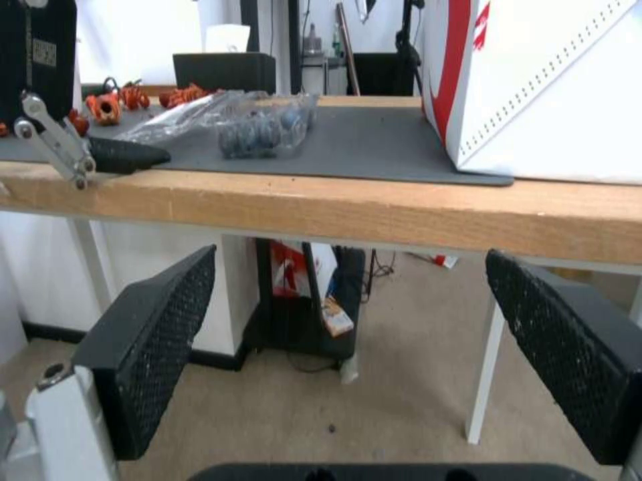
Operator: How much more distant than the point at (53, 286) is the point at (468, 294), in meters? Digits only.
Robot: 0.294
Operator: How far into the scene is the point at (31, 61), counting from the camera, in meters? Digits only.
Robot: 0.193
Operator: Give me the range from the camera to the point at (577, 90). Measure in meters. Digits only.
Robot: 0.210
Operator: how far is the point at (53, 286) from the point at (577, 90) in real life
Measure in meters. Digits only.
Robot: 1.657
